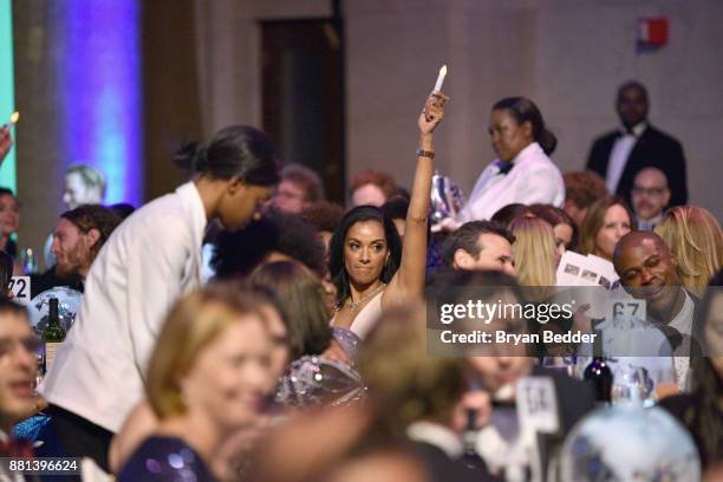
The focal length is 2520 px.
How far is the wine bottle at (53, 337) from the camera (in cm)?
1095.0
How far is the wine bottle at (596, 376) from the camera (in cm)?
854.9
